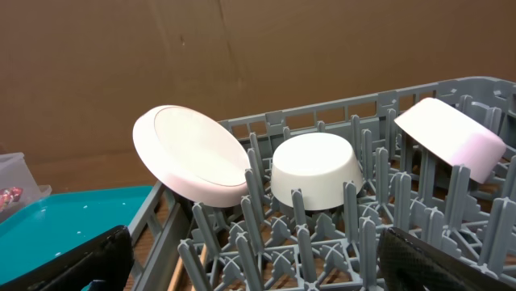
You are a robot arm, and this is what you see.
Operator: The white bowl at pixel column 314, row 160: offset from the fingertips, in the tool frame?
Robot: 68 millimetres to the right, 74 millimetres down and 202 millimetres forward
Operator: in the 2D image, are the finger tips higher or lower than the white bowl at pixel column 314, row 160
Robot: lower
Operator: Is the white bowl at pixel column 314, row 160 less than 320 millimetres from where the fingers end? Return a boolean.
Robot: true
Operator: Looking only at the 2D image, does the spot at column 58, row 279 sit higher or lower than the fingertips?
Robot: lower
